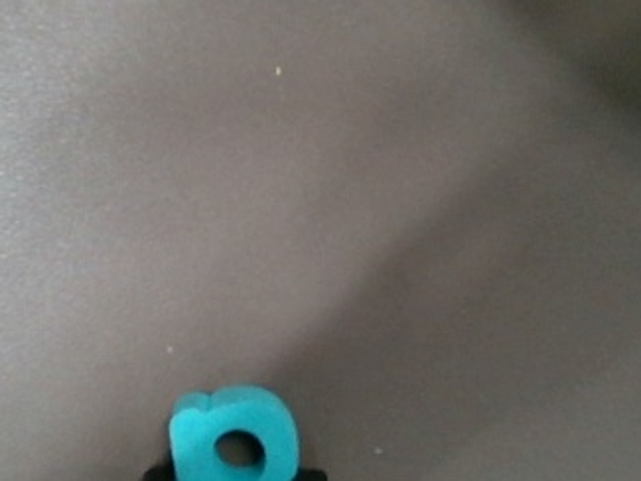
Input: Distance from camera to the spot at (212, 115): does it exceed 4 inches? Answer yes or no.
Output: yes
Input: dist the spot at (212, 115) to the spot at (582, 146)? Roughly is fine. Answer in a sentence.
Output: Measured in 3D, the distance from the spot at (212, 115) to the spot at (582, 146) is 3 inches.
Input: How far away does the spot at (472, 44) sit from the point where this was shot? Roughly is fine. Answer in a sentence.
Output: From where the picture was taken, the spot at (472, 44) is about 6 inches away.
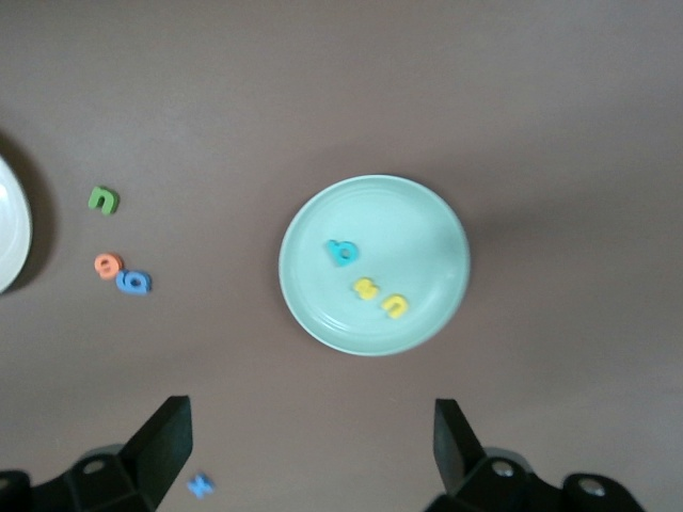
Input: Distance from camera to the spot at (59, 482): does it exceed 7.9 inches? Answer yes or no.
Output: no
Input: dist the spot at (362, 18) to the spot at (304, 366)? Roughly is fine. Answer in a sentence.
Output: Measured in 3D, the distance from the spot at (362, 18) to the spot at (304, 366) is 15 inches.
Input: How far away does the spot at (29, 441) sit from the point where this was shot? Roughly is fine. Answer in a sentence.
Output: From where the picture was taken, the spot at (29, 441) is about 20 inches away.
